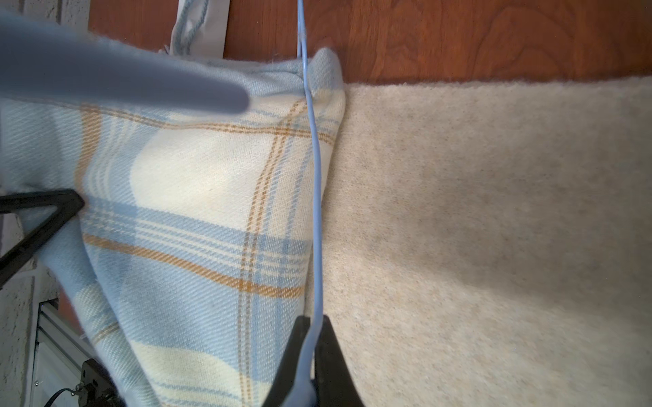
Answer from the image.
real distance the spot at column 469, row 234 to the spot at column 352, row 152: 3.9 in.
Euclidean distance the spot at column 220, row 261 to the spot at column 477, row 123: 7.9 in.
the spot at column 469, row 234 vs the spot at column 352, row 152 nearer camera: The spot at column 469, row 234.
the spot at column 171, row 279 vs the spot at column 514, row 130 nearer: The spot at column 514, row 130.
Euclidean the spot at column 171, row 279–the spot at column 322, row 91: 7.1 in.
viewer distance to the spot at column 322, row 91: 6.9 in.
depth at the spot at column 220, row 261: 6.5 in.
